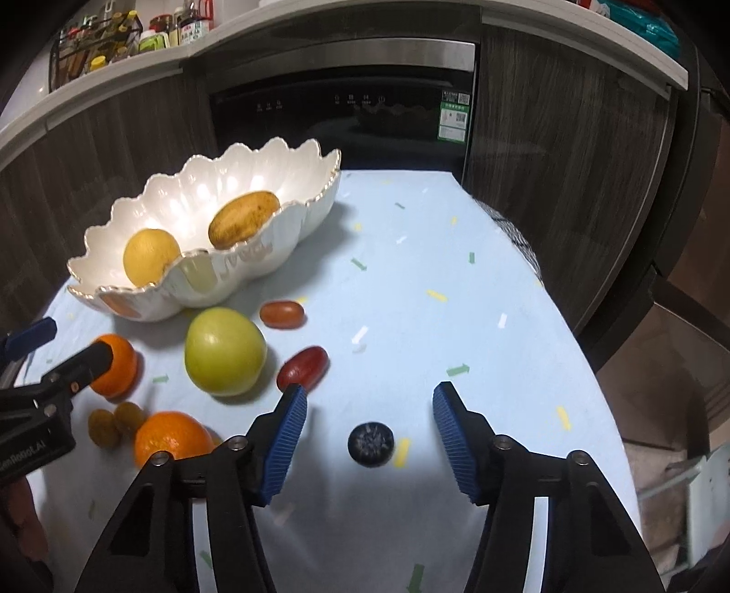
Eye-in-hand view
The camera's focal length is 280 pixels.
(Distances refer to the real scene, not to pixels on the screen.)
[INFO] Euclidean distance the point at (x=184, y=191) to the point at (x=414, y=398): 35.8 centimetres
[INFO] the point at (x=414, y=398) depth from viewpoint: 14.3 centimetres
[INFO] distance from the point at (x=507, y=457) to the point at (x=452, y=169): 44.8 centimetres
